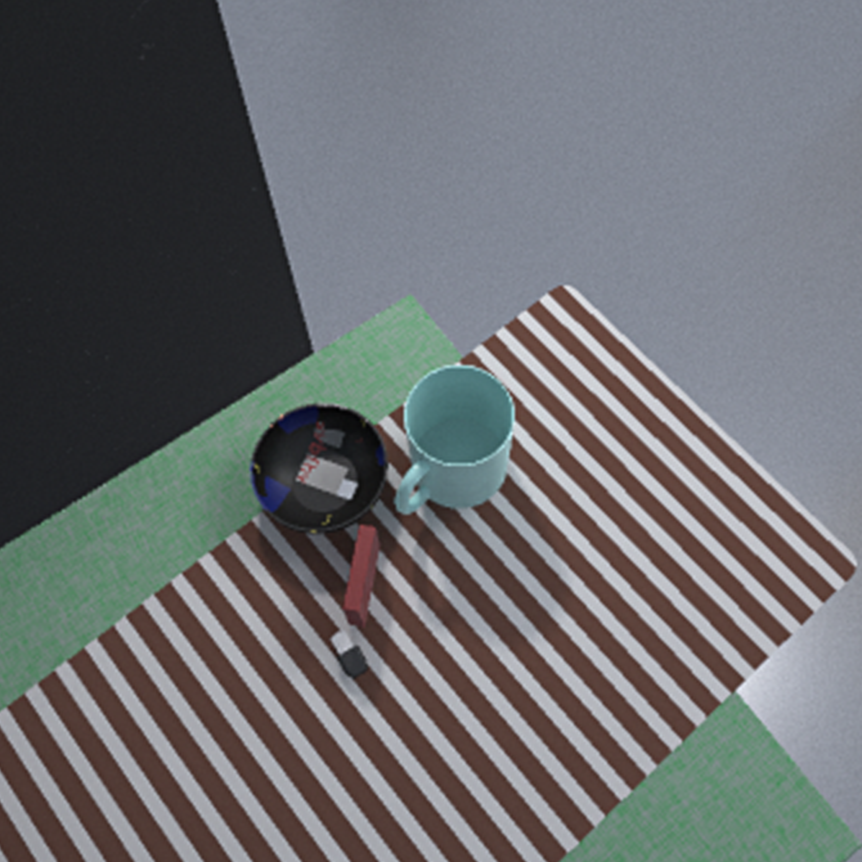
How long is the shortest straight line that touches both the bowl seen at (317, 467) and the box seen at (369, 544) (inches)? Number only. 0.4
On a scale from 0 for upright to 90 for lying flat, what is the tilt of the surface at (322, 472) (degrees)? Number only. 90
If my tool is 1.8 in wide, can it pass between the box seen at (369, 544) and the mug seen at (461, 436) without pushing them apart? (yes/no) No.
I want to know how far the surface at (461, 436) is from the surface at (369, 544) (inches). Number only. 5.2
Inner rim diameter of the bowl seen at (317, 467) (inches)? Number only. 4.0
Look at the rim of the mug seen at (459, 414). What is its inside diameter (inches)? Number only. 3.1
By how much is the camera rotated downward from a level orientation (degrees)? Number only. 67
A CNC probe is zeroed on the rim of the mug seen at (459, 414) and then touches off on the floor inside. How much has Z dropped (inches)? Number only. 3.6
